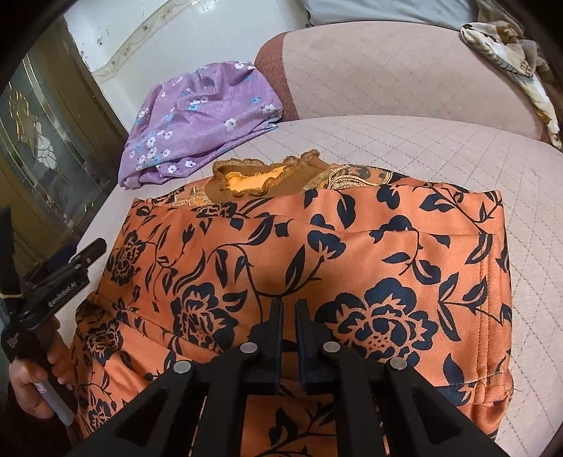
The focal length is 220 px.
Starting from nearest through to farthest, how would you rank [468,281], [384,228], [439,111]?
[468,281] < [384,228] < [439,111]

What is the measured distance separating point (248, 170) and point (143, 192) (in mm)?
299

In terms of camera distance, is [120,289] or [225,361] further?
[120,289]

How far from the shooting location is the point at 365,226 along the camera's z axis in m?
0.162

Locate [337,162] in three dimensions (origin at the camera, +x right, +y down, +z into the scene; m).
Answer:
(0.065, -0.103, 0.244)

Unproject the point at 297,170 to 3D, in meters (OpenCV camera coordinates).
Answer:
(0.013, -0.081, 0.218)

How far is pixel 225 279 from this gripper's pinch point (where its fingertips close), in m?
0.054

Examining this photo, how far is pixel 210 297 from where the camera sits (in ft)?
0.495

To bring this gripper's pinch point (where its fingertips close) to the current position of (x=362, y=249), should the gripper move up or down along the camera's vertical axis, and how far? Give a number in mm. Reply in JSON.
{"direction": "up", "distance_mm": 35}

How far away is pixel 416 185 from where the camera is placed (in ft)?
0.538

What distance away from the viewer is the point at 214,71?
13.54 inches

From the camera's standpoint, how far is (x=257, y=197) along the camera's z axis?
22.1cm

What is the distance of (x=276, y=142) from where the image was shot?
330 millimetres

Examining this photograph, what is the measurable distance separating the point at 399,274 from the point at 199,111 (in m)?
0.440

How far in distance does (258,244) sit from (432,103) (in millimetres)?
421

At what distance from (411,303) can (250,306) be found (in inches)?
4.18

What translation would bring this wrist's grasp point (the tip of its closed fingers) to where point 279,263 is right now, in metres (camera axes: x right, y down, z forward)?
(-0.004, -0.026, 0.020)

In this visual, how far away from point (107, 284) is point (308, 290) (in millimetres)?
263

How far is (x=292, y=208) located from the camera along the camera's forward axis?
0.187m

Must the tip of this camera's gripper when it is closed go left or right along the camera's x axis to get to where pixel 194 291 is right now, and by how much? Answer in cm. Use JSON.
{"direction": "left", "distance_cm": 7.1}

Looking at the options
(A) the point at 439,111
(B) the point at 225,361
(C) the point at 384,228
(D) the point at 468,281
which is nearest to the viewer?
(B) the point at 225,361

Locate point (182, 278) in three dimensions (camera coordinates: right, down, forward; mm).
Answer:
(-87, 27, 171)

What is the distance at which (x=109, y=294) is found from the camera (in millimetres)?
203

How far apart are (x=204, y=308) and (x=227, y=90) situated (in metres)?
0.464

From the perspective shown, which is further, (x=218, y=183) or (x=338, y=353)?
(x=218, y=183)

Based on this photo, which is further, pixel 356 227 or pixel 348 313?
pixel 356 227

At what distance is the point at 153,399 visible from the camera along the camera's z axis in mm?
44
